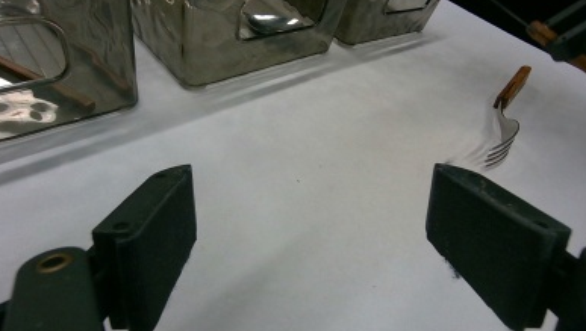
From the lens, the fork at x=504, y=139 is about 28.1 cm away.
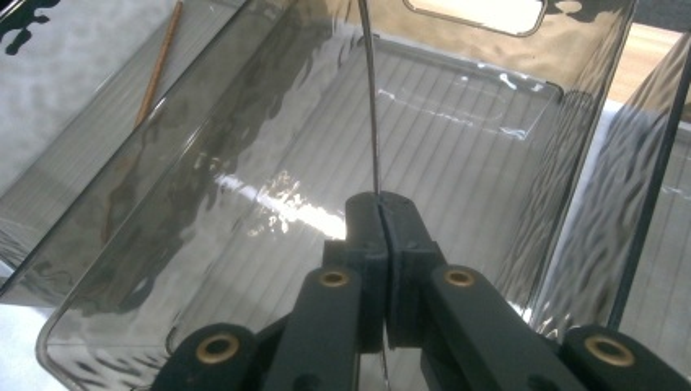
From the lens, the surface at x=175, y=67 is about 28.6 cm away.
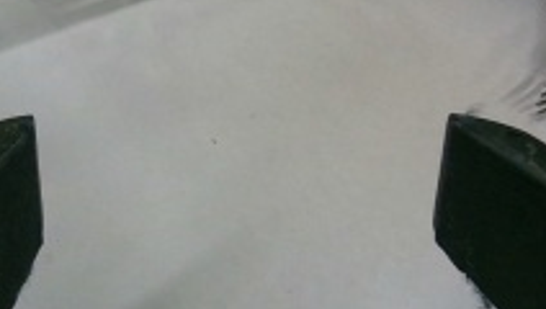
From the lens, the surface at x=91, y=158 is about 16.8 cm away.
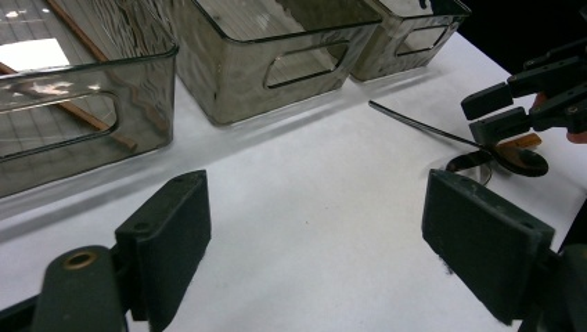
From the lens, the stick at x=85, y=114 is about 19.1 cm away.
